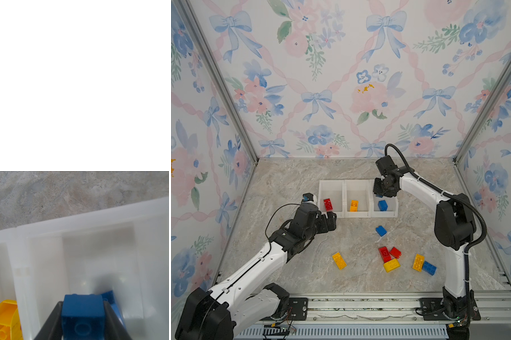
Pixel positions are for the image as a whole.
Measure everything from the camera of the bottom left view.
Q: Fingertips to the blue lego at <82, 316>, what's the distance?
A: 1.7 centimeters
